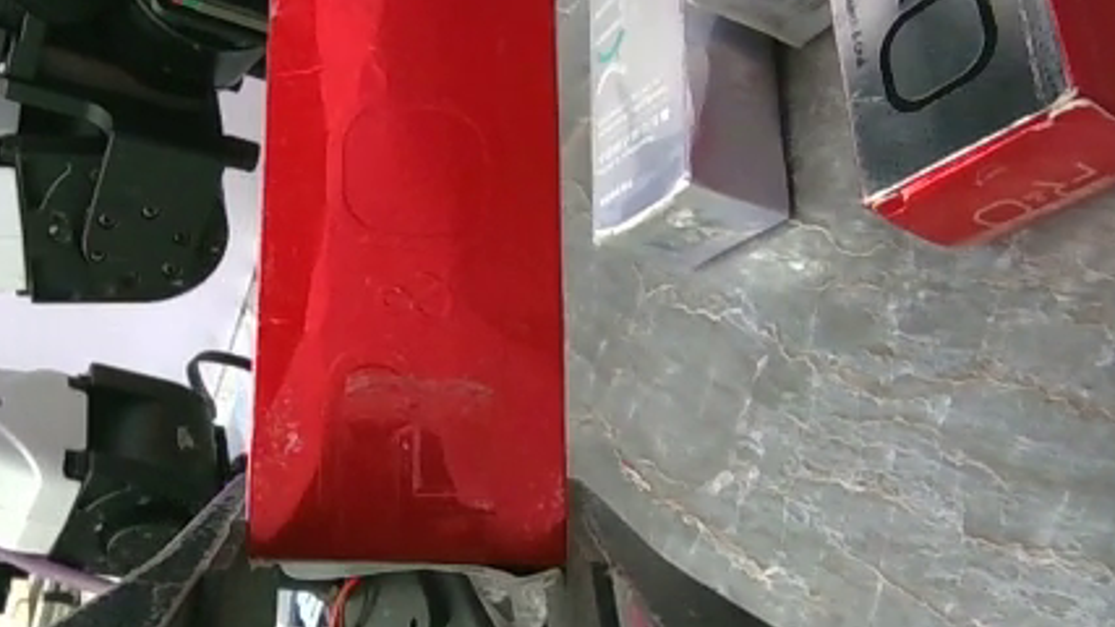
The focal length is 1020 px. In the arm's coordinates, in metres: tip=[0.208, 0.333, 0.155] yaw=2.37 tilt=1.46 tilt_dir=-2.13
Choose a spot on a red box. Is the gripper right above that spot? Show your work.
Red box: pixel (1011, 66)
Going straight down, the gripper lands at: (1015, 603)
Offset right in the image ≈ 0.052 m
Offset up in the image ≈ 0.084 m
Image right, in the arm's axes = (cos(yaw), sin(yaw)) = (cos(2.37), sin(2.37)) = (-0.717, 0.697)
Image up, in the arm's axes = (-sin(yaw), cos(yaw)) = (-0.697, -0.717)
Move = offset right · image right + offset up · image up = 0.052 · (-0.717, 0.697) + 0.084 · (-0.697, -0.717) = (-0.096, -0.024) m
Goal = tip + move = (0.208, 0.333) + (-0.096, -0.024) = (0.112, 0.309) m
Length of the move = √((-0.096)² + (-0.024)²) = 0.099 m
Lined up (within 0.02 m)? 0.099 ≥ 0.02, so no
